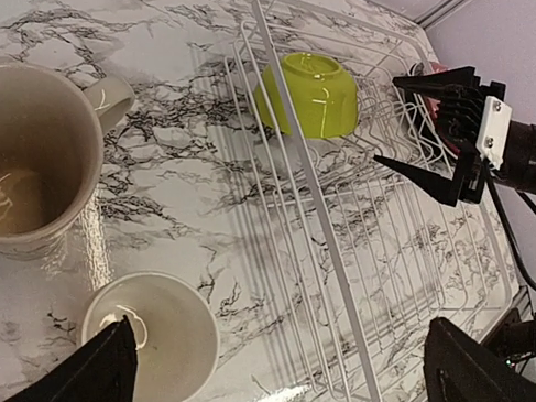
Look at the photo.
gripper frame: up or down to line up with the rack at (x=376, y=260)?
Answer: Down
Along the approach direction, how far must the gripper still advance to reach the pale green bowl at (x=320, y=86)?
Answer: 26.8 centimeters
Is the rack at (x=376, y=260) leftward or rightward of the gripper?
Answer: Right
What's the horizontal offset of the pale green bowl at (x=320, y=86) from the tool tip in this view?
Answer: Right by 4.0 centimeters
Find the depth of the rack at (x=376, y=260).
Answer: 44.6 centimeters
